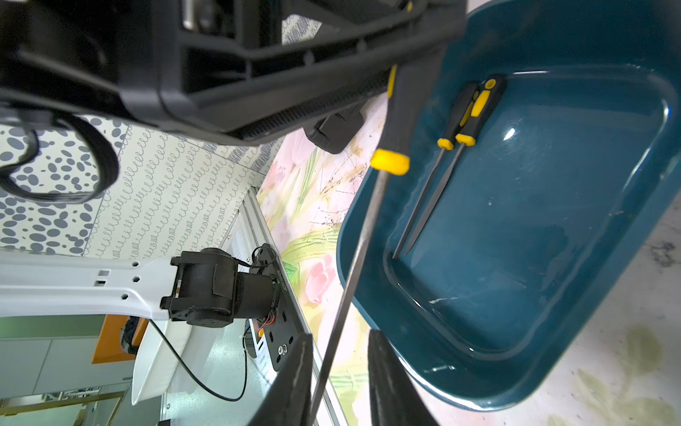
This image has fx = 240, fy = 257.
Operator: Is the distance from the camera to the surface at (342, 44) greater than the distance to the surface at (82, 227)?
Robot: no
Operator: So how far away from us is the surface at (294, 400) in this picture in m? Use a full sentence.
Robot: The distance from the camera to the surface at (294, 400) is 0.064 m.
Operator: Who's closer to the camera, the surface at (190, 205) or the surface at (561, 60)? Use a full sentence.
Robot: Looking at the surface at (190, 205) and the surface at (561, 60), the camera sits closer to the surface at (561, 60).
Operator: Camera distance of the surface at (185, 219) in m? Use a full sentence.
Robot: In camera coordinates, the surface at (185, 219) has a depth of 0.578 m.
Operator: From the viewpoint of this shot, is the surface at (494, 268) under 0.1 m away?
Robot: no
